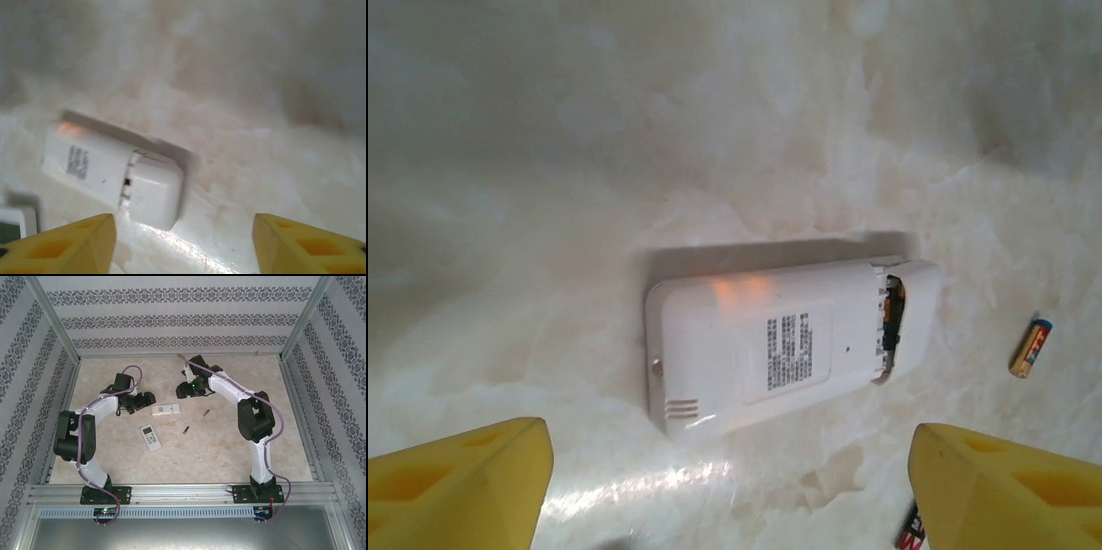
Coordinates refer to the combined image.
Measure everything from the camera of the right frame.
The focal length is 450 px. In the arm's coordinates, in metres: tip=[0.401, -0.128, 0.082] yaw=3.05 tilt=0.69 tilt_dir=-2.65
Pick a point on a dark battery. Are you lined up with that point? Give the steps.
Dark battery: at (894, 321)
Going straight down, the gripper lands at: (620, 367)
Offset right in the image ≈ 0.114 m
Offset up in the image ≈ 0.006 m
Image right, in the arm's axes = (cos(yaw), sin(yaw)) = (cos(3.05), sin(3.05)) = (-0.996, 0.091)
Image up, in the arm's axes = (-sin(yaw), cos(yaw)) = (-0.091, -0.996)
Move = offset right × image right + offset up × image up = 0.114 × (-0.996, 0.091) + 0.006 × (-0.091, -0.996) = (-0.114, 0.004) m
Goal = tip + move = (0.401, -0.128) + (-0.114, 0.004) = (0.287, -0.124) m
Distance to move = √((-0.114)² + 0.004²) = 0.114 m
Lined up (within 0.02 m)? 0.114 ≥ 0.02, so no
